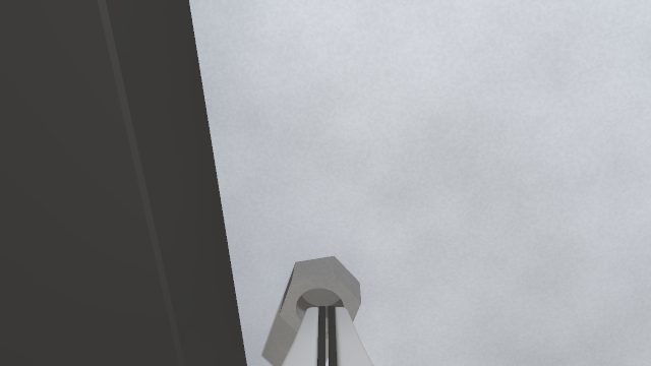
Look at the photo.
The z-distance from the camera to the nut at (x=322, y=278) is 0.105 m.
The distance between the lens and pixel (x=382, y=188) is 0.107 m.
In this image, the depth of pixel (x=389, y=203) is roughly 0.109 m.
